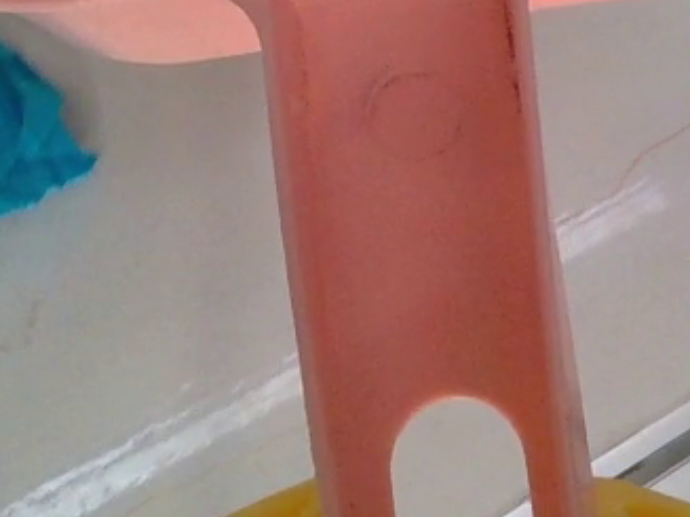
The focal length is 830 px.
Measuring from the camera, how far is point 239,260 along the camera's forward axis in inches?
7.93

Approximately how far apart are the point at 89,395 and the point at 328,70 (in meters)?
0.138

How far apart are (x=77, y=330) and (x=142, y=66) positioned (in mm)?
61

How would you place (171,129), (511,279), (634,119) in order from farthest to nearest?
(634,119) > (171,129) > (511,279)

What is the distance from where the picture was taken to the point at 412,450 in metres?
0.222

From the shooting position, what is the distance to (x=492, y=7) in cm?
8.1

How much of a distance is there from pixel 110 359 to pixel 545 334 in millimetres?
144

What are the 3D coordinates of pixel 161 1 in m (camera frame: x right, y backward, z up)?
(-0.018, -0.087, 0.026)

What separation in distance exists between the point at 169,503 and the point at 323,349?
0.474ft

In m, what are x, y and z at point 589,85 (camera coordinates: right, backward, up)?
(0.065, -0.213, 0.046)

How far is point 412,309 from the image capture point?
81mm

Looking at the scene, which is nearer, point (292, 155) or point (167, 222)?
point (292, 155)

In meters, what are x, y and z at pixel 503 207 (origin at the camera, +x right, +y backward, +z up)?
(0.016, -0.080, 0.005)

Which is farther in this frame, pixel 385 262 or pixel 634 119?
pixel 634 119

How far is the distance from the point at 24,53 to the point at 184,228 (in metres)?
0.050

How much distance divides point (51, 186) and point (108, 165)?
0.014 metres

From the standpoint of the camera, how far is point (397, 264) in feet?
0.267

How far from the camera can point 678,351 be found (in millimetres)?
237

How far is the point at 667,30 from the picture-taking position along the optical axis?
0.215 meters

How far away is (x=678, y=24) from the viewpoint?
8.49 inches

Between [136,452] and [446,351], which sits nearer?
[446,351]

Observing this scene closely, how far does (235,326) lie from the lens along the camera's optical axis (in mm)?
204

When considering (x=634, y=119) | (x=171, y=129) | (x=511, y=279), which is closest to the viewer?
(x=511, y=279)
